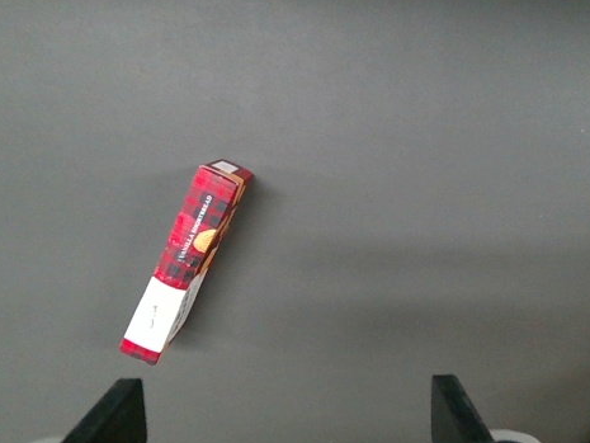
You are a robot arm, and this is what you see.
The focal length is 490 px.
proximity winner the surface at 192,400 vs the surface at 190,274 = The surface at 190,274
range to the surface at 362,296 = 58 centimeters
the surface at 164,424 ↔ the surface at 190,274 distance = 25 centimeters
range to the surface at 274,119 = 54 centimeters
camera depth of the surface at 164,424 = 62 centimeters
